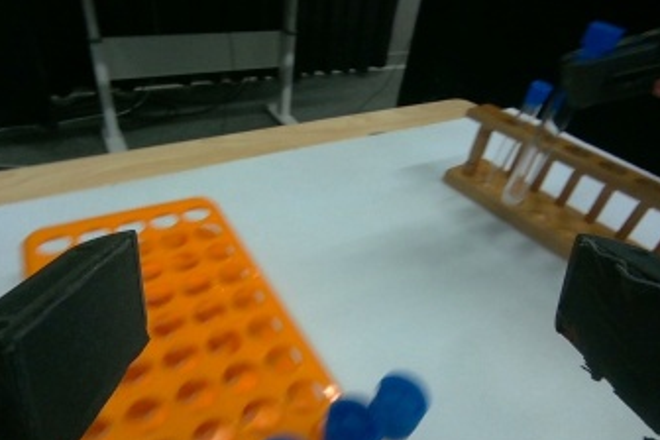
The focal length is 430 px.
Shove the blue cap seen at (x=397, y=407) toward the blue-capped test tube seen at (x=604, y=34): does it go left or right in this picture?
Right
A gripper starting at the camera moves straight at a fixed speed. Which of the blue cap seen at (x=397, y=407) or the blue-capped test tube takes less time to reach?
The blue cap
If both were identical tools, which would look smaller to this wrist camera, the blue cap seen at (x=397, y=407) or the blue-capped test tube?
The blue-capped test tube
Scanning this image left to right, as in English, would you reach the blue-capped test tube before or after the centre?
After
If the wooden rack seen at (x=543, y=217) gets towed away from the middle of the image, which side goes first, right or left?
Right
